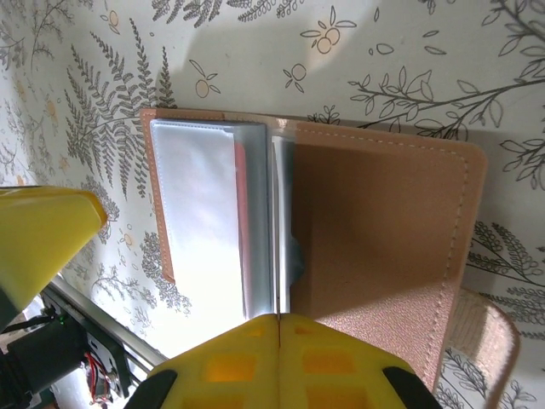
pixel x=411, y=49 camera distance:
4 inches
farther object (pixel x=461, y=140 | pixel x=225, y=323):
Pixel x=225, y=323
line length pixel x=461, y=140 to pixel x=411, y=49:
1 inch
